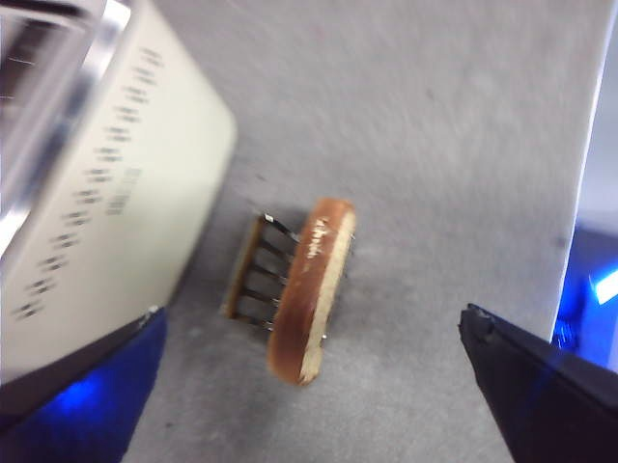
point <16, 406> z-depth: 2.4 in
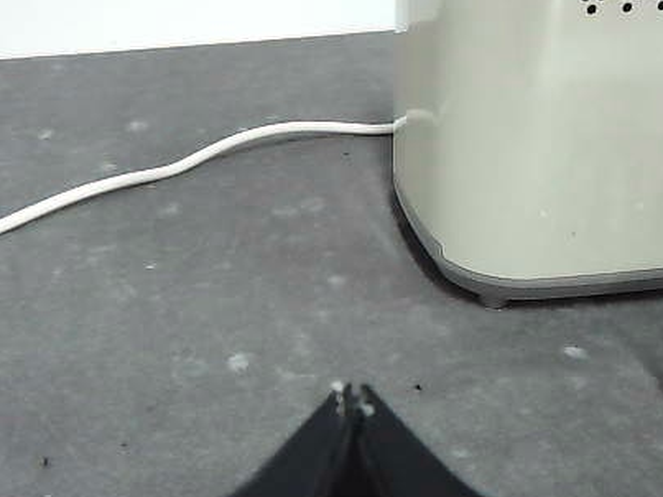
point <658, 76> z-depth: 11.2 in
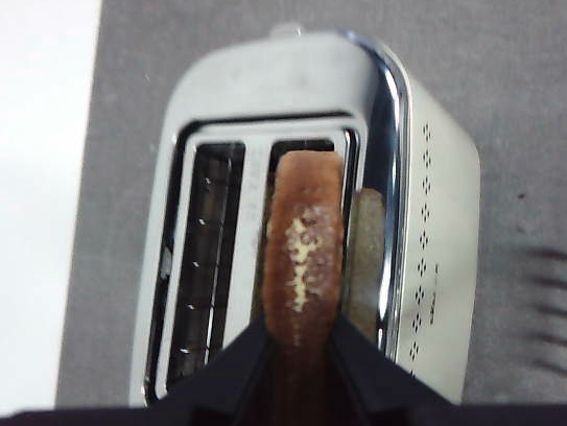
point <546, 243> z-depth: 13.0 in
